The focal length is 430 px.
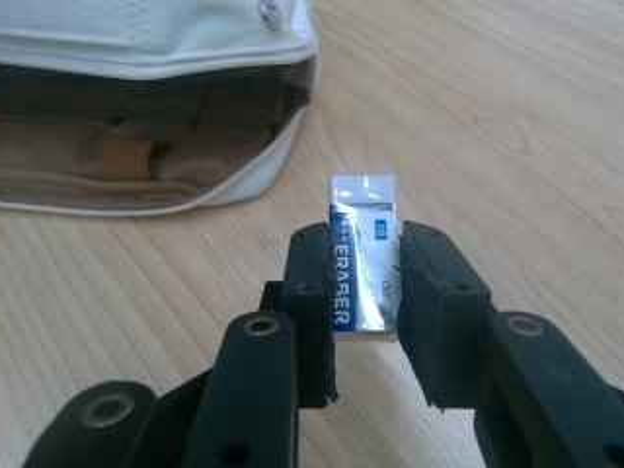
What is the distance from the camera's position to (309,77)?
20.5cm

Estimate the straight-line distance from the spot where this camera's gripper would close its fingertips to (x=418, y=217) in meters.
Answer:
0.076

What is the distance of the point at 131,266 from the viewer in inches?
7.35

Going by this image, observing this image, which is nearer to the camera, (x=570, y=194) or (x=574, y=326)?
(x=574, y=326)

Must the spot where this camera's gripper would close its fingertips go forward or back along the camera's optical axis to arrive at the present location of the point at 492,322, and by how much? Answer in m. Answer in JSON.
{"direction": "back", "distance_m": 0.044}

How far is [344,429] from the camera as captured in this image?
144 mm

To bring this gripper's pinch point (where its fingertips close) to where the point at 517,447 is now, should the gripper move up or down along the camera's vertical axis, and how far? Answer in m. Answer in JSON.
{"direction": "down", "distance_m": 0.024}

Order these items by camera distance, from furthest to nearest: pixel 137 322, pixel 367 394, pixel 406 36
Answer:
pixel 406 36 → pixel 137 322 → pixel 367 394

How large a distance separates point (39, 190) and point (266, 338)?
18.9cm

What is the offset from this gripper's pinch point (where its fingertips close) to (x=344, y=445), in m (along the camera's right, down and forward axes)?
(-0.002, 0.065, 0.030)

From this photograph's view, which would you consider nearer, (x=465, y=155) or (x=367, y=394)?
(x=367, y=394)

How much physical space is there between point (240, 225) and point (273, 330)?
0.125m

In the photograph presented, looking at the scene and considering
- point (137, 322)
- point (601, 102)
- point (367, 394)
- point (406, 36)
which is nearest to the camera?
point (367, 394)

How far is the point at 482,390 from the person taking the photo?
70 millimetres

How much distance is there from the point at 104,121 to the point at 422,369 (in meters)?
0.204

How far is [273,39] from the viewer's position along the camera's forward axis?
14.5cm

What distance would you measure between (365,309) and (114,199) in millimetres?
151

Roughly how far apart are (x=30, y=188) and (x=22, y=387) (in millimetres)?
93

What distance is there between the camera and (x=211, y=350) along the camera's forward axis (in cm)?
16.4

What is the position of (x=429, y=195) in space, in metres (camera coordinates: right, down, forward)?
(0.052, -0.017, 0.184)

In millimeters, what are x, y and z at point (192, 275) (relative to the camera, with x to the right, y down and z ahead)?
(-50, 18, 181)

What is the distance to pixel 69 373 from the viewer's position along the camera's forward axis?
0.167 meters

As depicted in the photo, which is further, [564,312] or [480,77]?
[480,77]

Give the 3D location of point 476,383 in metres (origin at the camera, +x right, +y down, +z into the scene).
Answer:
(0.029, 0.026, 0.072)

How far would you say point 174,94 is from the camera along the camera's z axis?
0.220 metres

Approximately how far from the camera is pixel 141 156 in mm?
200

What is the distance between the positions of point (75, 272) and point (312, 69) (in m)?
0.143
